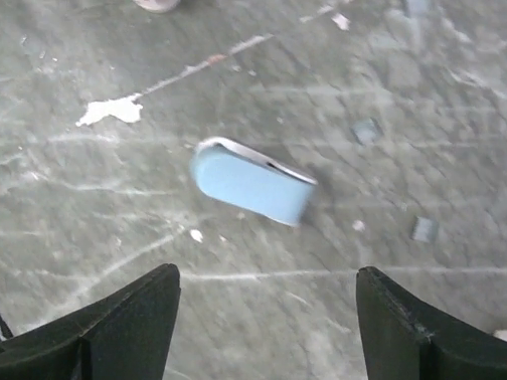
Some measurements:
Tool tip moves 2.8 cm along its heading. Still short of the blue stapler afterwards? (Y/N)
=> Y
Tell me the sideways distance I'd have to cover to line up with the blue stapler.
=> Left: 1.5 cm
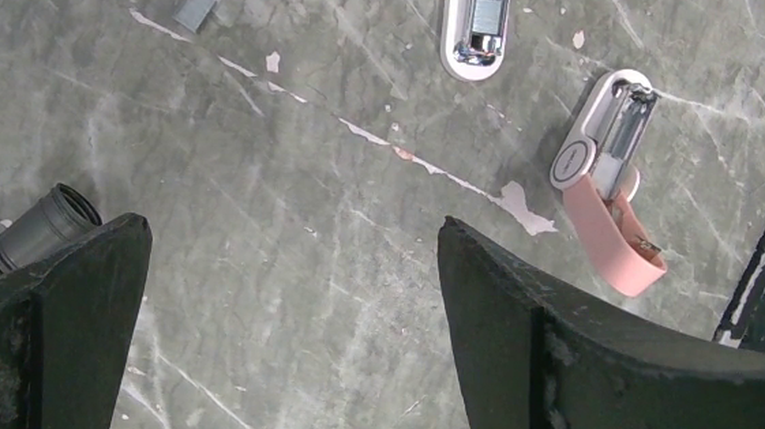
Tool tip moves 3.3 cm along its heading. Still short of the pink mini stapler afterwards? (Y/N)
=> Y
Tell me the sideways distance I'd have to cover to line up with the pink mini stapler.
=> Right: 12.7 cm
